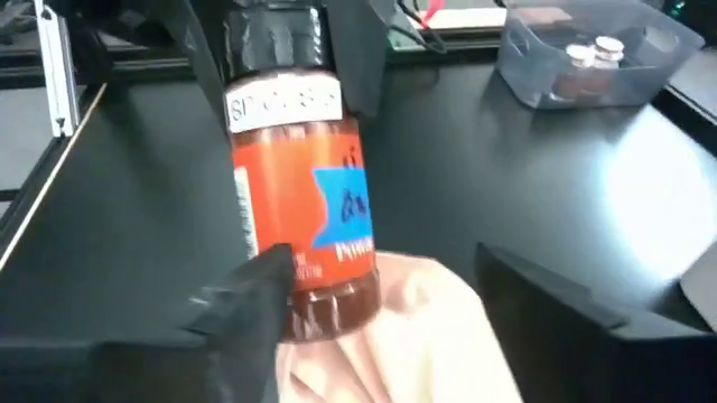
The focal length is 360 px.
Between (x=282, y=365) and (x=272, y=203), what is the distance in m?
0.152

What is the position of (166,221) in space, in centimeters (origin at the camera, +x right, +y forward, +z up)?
(-17.1, 32.7, -2.1)

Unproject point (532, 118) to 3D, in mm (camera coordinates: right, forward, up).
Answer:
(216, 445, 98)

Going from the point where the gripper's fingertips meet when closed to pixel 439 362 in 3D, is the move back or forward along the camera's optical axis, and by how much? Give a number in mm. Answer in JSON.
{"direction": "forward", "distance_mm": 106}

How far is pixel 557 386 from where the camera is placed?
2.81 inches

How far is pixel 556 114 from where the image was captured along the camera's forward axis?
452mm

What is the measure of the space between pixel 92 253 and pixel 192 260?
0.283ft

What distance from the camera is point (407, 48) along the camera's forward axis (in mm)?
518

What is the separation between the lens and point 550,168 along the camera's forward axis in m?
0.384

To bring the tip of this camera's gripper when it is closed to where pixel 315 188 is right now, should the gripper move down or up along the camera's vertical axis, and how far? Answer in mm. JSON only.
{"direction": "up", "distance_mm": 21}

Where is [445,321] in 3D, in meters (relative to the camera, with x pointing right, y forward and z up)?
(0.059, 0.241, -0.082)

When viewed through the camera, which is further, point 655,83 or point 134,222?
point 655,83

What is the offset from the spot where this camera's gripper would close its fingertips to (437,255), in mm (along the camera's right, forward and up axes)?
(58, 198, -31)

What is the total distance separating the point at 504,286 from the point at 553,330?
0.72 inches

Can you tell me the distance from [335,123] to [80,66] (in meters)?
0.505

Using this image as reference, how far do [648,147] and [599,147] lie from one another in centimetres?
5.6

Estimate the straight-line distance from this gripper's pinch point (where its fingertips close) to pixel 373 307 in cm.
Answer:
2.3

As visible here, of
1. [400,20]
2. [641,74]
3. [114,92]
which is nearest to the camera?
[641,74]

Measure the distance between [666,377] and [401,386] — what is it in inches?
7.23

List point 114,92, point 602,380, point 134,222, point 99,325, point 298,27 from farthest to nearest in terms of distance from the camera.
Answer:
point 114,92
point 134,222
point 99,325
point 298,27
point 602,380

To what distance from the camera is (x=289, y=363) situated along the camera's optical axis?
0.747 feet

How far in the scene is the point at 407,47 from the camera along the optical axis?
1.705ft

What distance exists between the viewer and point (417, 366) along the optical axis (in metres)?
0.215

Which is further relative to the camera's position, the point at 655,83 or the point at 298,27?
the point at 655,83

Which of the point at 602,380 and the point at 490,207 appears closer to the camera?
the point at 602,380

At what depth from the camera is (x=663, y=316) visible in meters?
0.274

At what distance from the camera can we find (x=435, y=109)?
1.489 feet
